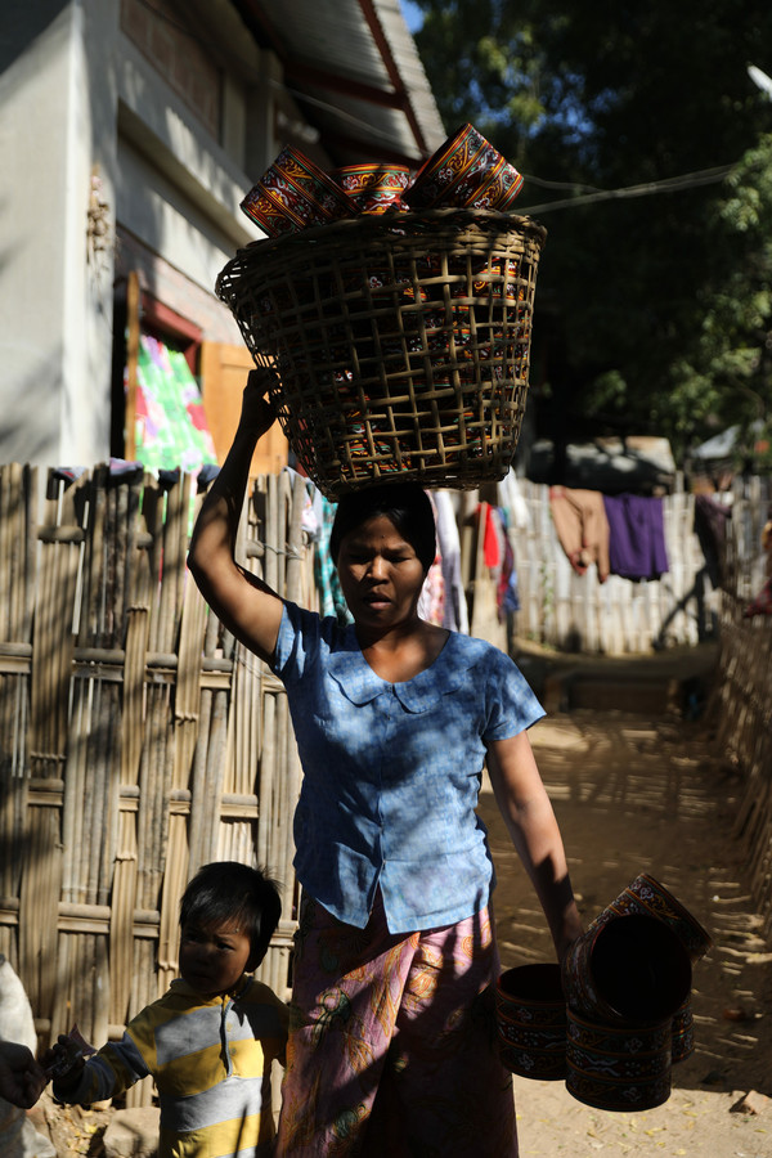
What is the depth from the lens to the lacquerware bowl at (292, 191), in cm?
179.5
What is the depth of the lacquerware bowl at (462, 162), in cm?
179.1
